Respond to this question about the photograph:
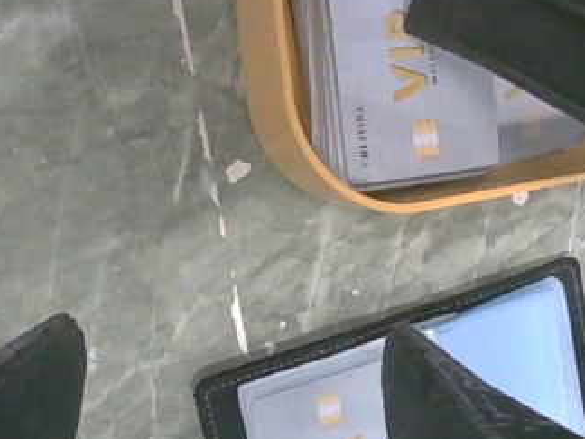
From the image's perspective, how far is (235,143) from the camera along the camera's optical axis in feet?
0.83

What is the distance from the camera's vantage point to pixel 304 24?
231mm

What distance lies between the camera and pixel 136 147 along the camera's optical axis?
0.24 meters

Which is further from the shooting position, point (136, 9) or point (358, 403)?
point (358, 403)

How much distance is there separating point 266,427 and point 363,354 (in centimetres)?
4.1

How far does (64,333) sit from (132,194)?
0.11m

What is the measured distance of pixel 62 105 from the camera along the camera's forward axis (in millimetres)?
230

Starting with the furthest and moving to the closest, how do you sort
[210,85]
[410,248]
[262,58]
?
[410,248] → [210,85] → [262,58]

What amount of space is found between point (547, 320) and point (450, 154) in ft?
0.29

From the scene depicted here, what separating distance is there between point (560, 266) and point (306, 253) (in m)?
0.10

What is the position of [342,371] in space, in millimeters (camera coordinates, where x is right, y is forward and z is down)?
(17, 264, 51)

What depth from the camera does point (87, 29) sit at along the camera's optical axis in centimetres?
23.2

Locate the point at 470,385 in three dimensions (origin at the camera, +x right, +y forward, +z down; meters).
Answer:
(0.024, 0.107, 0.023)

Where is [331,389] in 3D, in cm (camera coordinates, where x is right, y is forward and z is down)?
(1.3, 26.2, 5.7)

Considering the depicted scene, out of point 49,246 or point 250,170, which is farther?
point 250,170

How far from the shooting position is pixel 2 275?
0.23 m

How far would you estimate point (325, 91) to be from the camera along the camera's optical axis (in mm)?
229

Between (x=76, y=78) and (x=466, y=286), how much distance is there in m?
0.16

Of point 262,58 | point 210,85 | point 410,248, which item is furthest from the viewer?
point 410,248

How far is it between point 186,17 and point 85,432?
13.3 cm

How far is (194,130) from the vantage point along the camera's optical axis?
0.25 m

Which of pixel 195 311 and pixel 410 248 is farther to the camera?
pixel 410 248

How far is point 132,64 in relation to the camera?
0.24m
